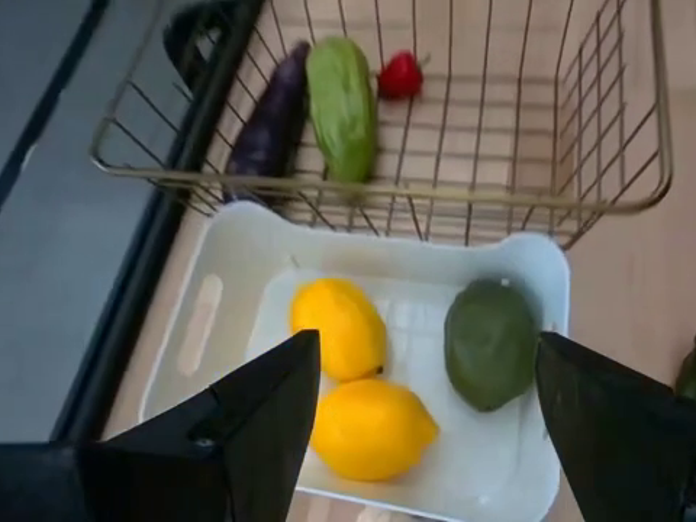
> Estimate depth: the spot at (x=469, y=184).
About 340 millimetres.
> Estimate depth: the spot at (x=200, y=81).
About 406 millimetres.
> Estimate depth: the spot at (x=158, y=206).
About 361 millimetres.
